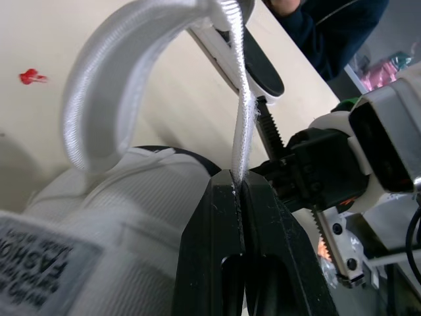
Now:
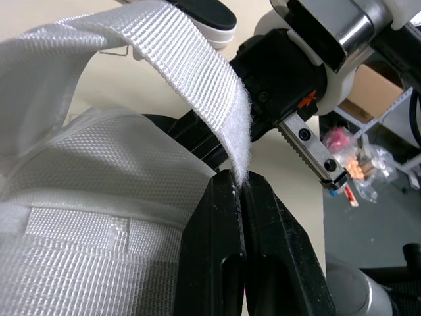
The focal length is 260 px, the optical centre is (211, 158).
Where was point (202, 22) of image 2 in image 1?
[256, 81]
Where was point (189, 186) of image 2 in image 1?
hidden
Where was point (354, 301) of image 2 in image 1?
out of view
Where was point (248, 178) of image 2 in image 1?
on the gripper
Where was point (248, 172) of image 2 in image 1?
on the gripper
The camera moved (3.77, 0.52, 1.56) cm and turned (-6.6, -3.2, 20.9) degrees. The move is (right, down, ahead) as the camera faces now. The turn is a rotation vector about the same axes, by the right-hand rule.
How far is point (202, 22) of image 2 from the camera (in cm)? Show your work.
Same point in image 1: (256, 81)
Lens distortion: small
With the camera's turn undone = (256, 81) rotated by (6.6, 3.2, -20.9) degrees = (235, 32)
Disparity in x = 235 - 202 = 33 px
Pixels from centre = 235 - 211 = 24 px
Depth = (focal length * move right - pixels from centre * move ahead) / disparity = (260 * 3.77 - 24 * 1.56) / 33 = (980.2 - 37.44) / 33 = 942.76 / 33 = 28.6 cm
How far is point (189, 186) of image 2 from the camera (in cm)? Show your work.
Same point in image 1: hidden, so can't triangulate
Depth: about 10.0 cm
